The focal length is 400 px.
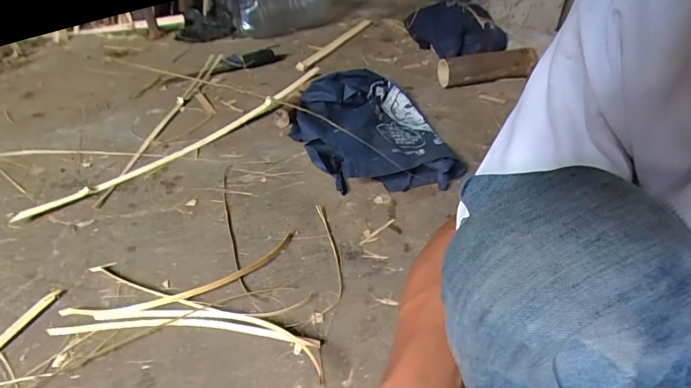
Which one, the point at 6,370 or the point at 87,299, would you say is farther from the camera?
the point at 87,299

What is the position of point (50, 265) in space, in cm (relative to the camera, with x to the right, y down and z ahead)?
(-52.3, 12.7, 70.6)

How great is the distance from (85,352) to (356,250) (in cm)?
45.2

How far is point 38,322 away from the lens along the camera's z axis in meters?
0.626

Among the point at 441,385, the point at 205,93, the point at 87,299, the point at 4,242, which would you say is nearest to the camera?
the point at 441,385

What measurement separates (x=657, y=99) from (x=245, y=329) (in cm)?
57.6

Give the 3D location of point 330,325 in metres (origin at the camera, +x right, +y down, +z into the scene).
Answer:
(-0.024, 0.206, 0.621)

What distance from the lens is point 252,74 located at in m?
1.185

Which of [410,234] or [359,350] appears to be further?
[410,234]

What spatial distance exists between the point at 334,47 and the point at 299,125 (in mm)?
477

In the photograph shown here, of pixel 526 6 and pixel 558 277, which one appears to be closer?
pixel 558 277

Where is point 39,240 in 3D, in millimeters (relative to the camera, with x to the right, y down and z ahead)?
(-578, 88, 751)

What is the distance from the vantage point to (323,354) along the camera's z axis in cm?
58.9

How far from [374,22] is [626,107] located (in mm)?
1435

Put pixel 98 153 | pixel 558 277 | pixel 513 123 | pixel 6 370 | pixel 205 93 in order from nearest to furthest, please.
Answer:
pixel 558 277 < pixel 513 123 < pixel 6 370 < pixel 98 153 < pixel 205 93

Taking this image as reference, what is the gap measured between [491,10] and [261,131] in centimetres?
86.6

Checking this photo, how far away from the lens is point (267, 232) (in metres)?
0.769

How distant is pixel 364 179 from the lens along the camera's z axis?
0.843 meters

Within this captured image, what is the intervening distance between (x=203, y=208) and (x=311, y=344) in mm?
383

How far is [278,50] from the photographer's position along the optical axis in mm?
1254

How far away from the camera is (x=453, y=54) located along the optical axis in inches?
45.43

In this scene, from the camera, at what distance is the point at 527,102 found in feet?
0.977

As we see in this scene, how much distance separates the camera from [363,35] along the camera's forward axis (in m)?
1.444
